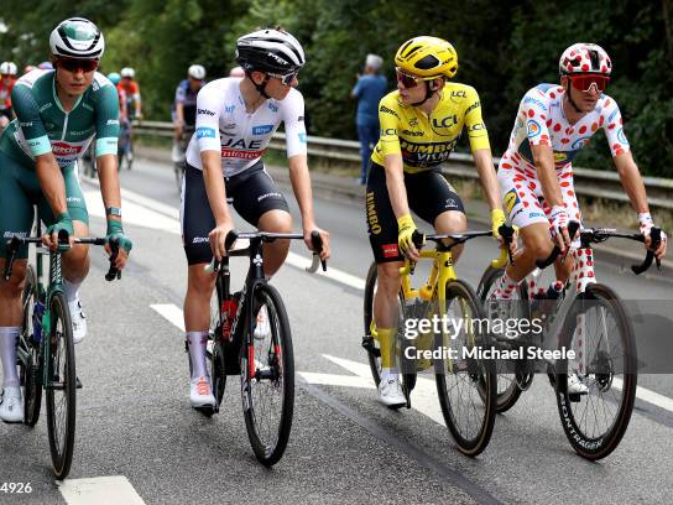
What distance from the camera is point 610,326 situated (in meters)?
11.8

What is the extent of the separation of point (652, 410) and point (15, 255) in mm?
3833

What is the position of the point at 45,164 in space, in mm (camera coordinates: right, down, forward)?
(-1362, -414, 12002)

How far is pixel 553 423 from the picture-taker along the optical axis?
1355 centimetres

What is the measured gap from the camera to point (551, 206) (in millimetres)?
12856

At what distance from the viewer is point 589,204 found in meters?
33.8

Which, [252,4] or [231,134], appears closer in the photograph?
[231,134]

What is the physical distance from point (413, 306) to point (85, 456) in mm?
2193

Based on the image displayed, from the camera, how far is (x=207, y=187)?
12.5 metres

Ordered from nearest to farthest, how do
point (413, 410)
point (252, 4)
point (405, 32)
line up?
point (413, 410) < point (405, 32) < point (252, 4)

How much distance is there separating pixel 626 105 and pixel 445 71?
72.3 feet

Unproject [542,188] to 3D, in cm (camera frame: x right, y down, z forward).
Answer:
(103, -32, 1290)

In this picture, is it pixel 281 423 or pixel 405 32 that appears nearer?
pixel 281 423

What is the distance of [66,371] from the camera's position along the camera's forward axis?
1114cm

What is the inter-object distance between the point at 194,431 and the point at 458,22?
29.7m

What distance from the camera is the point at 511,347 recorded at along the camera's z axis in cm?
1281

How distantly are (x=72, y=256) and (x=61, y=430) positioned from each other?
1570mm

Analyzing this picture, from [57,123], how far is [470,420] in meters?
2.47

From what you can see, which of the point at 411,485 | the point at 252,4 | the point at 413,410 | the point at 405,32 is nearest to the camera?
the point at 411,485

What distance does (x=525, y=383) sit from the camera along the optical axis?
1321 centimetres

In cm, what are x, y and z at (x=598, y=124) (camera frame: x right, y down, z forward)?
(137, -67, 1344)

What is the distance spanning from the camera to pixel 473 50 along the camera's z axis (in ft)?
139

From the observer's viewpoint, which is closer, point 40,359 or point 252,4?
point 40,359
